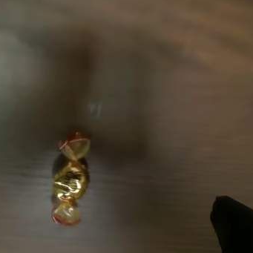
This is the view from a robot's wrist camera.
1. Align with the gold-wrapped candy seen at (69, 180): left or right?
Left
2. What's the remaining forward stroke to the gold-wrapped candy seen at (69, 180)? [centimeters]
Roughly 3.9 cm
